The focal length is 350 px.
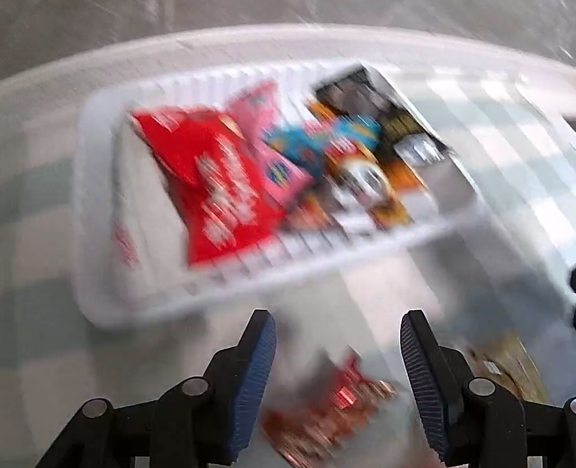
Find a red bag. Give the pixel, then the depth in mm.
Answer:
(217, 185), 205 mm

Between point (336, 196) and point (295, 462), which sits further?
point (336, 196)

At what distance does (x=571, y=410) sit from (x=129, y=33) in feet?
1.180

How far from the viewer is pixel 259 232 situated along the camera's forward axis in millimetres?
215

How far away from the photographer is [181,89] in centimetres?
29.9

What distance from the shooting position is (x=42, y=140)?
0.873ft

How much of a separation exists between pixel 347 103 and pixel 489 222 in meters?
0.181

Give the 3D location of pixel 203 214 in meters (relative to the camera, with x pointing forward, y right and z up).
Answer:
(0.205, -0.050, 0.011)

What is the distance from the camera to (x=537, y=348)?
8.69 inches

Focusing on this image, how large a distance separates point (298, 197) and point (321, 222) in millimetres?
24

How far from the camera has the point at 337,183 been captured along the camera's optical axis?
0.238m

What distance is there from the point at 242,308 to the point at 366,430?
0.111 meters

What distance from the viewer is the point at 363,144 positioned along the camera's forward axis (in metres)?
0.253

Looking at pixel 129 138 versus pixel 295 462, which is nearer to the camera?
pixel 295 462

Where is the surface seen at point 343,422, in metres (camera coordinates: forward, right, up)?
(0.175, 0.028, -0.106)

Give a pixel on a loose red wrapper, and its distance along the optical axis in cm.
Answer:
[330,417], 17.6 cm

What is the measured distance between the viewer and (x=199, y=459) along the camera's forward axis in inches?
2.28

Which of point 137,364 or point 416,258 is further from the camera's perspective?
point 416,258

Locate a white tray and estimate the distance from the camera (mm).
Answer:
[99,231], 228 mm

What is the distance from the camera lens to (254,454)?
0.178 meters
